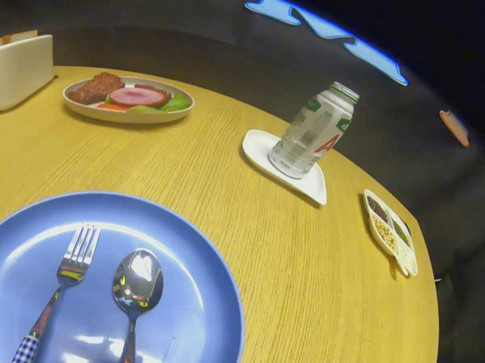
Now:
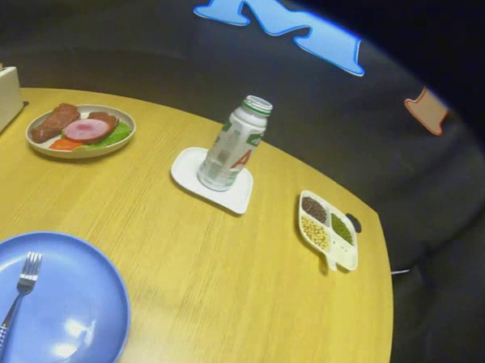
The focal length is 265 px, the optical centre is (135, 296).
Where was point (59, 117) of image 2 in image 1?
[101, 84]
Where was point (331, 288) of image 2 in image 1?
[400, 293]
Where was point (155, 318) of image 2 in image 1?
[256, 324]
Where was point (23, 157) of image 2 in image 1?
[57, 120]
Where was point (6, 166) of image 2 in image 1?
[35, 129]
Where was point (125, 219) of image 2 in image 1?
[203, 194]
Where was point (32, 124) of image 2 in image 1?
[70, 88]
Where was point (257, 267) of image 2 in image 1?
[345, 265]
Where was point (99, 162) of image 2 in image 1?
[155, 130]
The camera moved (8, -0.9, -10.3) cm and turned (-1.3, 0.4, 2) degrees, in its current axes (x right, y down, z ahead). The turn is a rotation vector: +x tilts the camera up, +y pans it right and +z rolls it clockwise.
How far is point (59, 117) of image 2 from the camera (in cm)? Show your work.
In image 1: (101, 84)
Lens distortion: too large to triangulate
Depth by eye ≈ 39.1 cm
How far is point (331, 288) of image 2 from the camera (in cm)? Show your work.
In image 1: (400, 293)
Lens distortion: too large to triangulate
Depth by eye ≈ 36.0 cm
